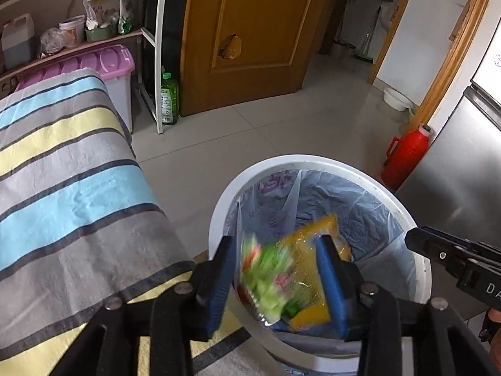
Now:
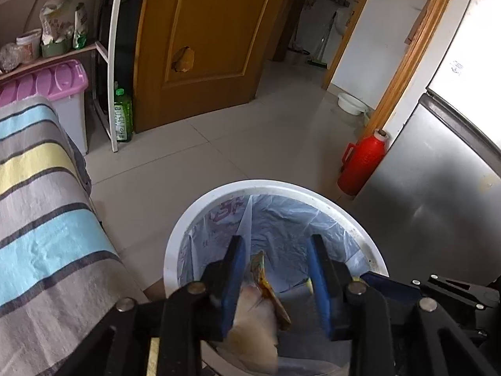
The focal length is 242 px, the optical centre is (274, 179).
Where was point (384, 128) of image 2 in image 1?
[429, 123]
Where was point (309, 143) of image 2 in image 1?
[354, 135]
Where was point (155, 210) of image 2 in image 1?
[198, 191]
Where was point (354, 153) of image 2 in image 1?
[398, 147]
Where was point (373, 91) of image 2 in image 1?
[418, 88]
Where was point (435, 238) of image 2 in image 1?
[473, 236]
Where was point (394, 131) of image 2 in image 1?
[438, 126]
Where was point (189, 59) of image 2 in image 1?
[236, 47]
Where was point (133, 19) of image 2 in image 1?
[179, 6]
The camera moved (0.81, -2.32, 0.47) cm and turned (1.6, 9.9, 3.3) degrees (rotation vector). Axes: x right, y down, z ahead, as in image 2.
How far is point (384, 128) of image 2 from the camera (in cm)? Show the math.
Same point in image 1: (429, 123)
Lens distortion: too large to triangulate
Estimated depth ≈ 101.6 cm
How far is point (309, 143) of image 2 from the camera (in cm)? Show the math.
Same point in image 1: (354, 135)
Lens distortion: small
With the camera's turn undone = (354, 135) rotated by (-1.6, -9.9, -3.3) degrees = (307, 140)
Disparity in y = 140 − 143 = -3 px, too small to triangulate
Estimated depth ≈ 140.3 cm
